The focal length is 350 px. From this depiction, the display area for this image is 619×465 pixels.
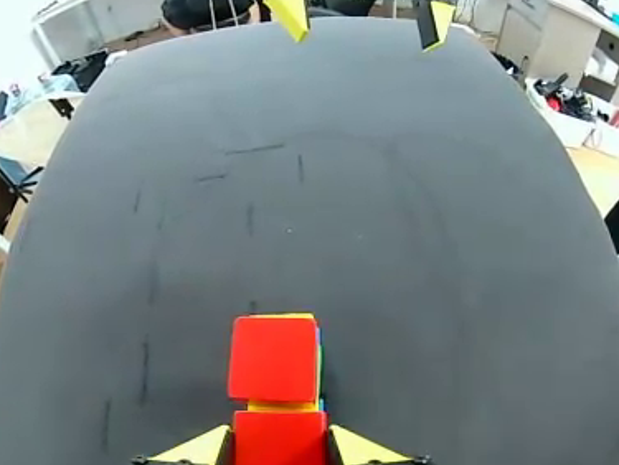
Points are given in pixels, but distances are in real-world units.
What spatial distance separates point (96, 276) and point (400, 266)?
26.4cm

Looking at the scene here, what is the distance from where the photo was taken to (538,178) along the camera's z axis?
0.32 metres

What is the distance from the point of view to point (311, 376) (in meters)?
0.10

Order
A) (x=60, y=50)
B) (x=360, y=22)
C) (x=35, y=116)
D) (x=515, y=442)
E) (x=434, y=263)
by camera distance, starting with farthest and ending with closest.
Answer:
(x=60, y=50)
(x=35, y=116)
(x=360, y=22)
(x=434, y=263)
(x=515, y=442)

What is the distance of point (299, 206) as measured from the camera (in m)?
0.30

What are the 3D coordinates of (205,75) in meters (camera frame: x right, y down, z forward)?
(-0.141, -0.233, 0.449)

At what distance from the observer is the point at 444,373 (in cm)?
21.7

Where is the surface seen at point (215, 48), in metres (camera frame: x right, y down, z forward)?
(-0.143, -0.311, 0.502)

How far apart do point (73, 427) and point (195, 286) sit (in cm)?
15.8

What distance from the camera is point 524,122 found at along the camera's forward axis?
381mm

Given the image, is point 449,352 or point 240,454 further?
point 449,352

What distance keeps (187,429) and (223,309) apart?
9.4 centimetres

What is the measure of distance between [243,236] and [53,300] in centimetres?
19.4

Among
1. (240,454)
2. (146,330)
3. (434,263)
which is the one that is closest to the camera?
(240,454)

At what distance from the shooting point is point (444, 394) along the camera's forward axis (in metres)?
0.21

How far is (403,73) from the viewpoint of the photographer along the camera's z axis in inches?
16.97

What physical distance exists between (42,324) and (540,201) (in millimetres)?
506

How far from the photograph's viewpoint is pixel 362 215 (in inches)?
11.60

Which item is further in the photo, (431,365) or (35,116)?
(35,116)

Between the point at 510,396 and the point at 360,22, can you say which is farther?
the point at 360,22

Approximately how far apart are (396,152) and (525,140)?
18.3 centimetres

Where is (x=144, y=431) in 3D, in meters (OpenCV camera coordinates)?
(-0.117, 0.138, 0.196)

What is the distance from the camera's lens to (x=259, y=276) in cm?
26.5
